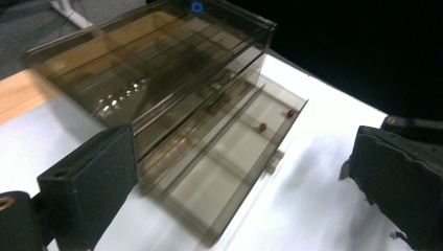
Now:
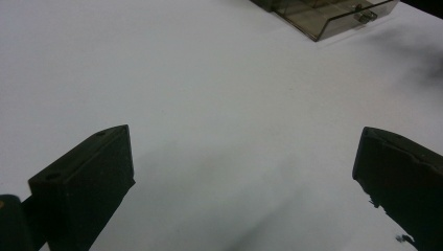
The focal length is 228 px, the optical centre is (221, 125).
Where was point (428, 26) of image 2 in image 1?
[340, 124]
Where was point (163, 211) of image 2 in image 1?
out of view
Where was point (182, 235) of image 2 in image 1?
out of view
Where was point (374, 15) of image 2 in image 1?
[280, 152]
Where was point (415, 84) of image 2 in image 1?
out of view
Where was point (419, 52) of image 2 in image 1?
[336, 195]
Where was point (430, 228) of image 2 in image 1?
on the gripper
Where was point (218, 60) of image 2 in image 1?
out of view
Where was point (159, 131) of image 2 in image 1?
out of view
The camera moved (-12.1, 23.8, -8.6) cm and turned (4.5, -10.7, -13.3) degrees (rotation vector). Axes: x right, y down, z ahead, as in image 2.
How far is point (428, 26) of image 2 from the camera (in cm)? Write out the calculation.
In image 1: (340, 124)
Lens distortion: small
With the camera's turn undone = (340, 124) rotated by (-4.5, 10.7, 13.3) degrees = (396, 179)
Shift in y = 179 - 26 = 153 px
Pixels from centre = 179 - 125 = 54 px
Depth = (focal length × move down - pixels from centre × move ahead) / shift = (228 × 23.8 - 54 × (-8.6)) / 153 = (5426.4 - (-464.4)) / 153 = 5890.8 / 153 = 38.5 cm
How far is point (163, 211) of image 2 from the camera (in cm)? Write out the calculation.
In image 1: out of view, so can't triangulate
Depth by eye ≈ 13.2 cm
